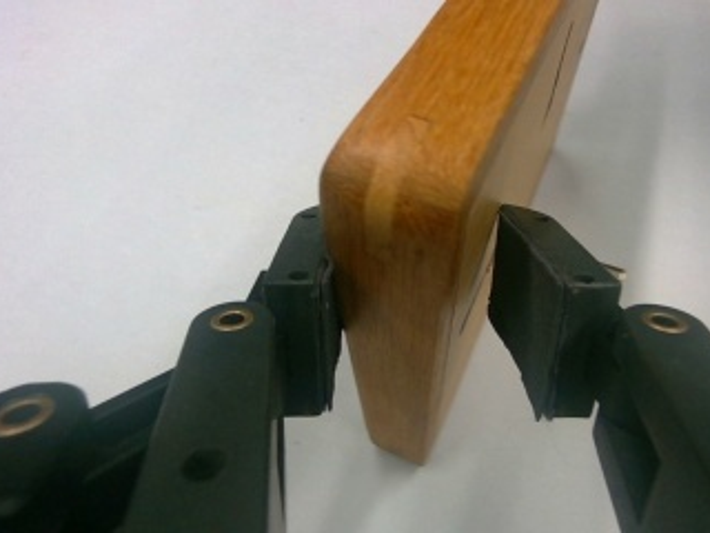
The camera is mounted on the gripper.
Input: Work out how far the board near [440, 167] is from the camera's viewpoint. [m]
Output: 0.071 m
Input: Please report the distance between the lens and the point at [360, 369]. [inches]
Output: 4.3 in
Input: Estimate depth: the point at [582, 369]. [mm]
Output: 81 mm
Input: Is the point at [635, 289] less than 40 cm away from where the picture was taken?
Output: yes
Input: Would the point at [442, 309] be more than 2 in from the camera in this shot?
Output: yes
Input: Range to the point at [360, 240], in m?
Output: 0.081 m
